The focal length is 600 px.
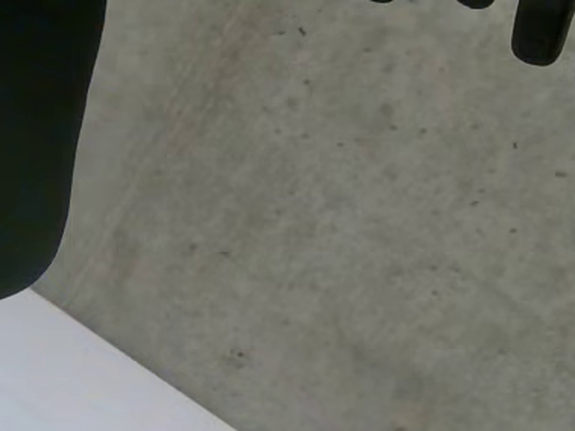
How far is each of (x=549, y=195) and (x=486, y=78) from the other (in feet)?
0.470

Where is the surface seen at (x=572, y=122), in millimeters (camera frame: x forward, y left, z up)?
(607, -303, 100)

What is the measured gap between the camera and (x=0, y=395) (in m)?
0.554

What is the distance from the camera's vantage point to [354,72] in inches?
25.84

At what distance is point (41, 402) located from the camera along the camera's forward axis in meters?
0.574

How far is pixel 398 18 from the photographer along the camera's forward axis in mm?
643

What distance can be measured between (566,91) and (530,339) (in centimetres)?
27.0

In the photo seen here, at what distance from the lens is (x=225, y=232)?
27.49 inches

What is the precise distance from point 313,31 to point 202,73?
0.135 m

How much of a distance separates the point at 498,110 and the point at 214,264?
362mm

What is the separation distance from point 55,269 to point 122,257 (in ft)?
0.287

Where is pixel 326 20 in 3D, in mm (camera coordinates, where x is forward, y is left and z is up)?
(660, -44, 215)

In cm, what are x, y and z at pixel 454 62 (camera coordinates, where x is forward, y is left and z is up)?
(63.2, -18.0, 16.5)

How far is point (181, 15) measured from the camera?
69.5 cm

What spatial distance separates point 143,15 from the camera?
2.312 feet

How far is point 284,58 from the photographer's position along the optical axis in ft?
2.207

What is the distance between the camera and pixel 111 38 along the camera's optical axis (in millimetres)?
714

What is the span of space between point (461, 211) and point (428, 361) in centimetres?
17.3
